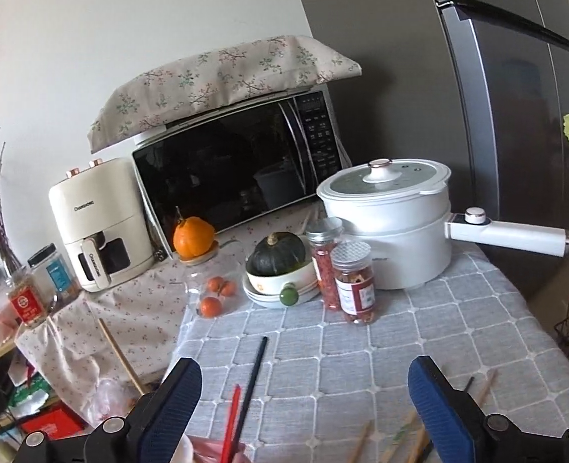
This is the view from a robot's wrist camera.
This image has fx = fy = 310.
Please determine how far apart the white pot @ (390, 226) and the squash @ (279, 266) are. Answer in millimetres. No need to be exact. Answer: Approx. 204 millimetres
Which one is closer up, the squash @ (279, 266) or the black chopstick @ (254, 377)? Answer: The black chopstick
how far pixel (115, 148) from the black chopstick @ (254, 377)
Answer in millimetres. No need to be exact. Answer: Approx. 678 millimetres
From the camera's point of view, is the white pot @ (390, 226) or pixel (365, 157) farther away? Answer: Pixel (365, 157)
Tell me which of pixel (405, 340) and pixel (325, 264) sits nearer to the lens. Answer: Pixel (405, 340)
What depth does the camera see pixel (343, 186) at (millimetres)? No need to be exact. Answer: Approx. 518 millimetres
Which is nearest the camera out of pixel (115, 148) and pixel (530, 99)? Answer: Pixel (530, 99)
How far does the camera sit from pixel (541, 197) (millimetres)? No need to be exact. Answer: Approx. 593 millimetres
